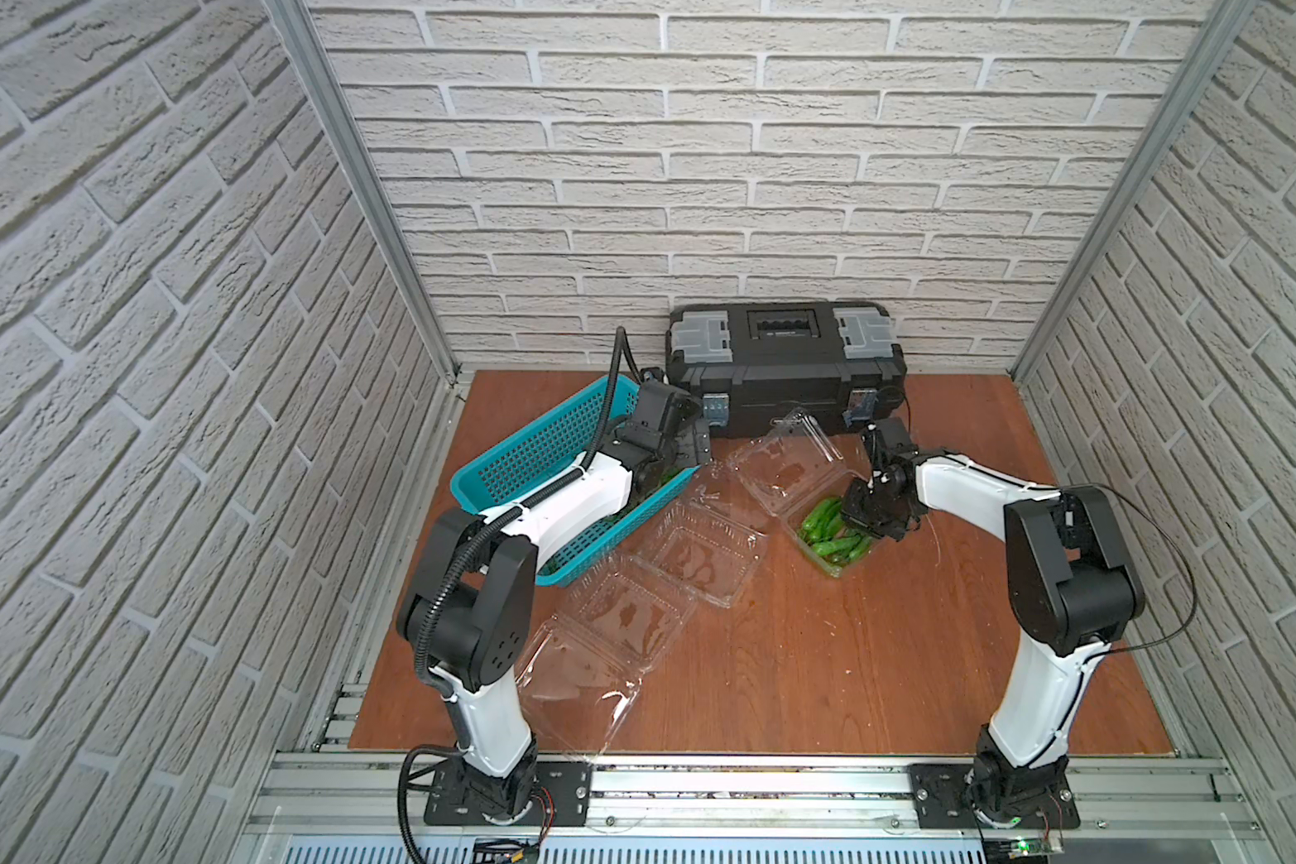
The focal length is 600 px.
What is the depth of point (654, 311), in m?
1.161
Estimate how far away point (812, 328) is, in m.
1.056
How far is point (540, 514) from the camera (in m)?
0.547
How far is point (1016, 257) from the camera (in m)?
1.072
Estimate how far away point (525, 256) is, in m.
1.077
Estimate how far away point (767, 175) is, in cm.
95.7
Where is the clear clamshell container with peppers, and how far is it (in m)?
(592, 655), 0.834 m
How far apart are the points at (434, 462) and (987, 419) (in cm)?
105.9
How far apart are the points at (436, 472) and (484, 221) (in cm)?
45.4
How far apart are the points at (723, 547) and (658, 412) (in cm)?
34.7
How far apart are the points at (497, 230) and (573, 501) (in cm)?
65.8
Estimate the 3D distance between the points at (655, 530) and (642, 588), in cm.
9.2
